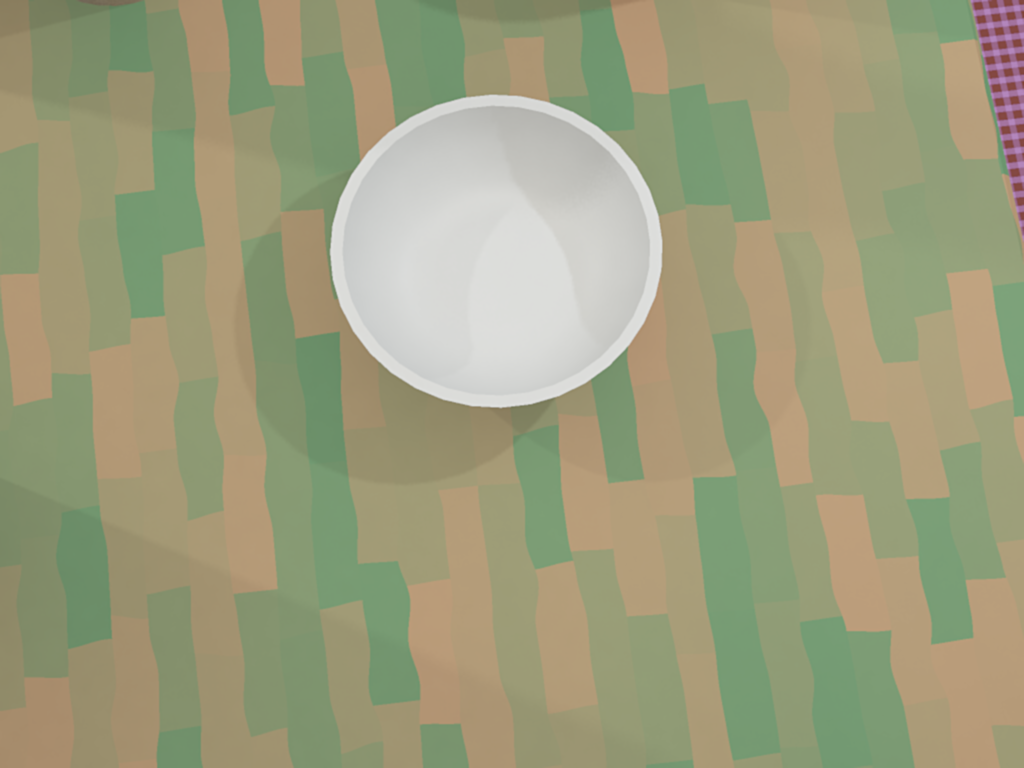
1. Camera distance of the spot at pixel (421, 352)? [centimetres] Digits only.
46.6
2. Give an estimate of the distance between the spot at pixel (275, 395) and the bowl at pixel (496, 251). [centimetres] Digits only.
6.9
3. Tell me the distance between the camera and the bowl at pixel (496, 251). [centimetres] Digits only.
48.0
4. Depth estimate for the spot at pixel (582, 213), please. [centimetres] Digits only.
47.9
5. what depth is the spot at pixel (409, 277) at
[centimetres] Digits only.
47.7
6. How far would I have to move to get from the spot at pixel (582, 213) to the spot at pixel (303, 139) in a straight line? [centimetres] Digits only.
8.0
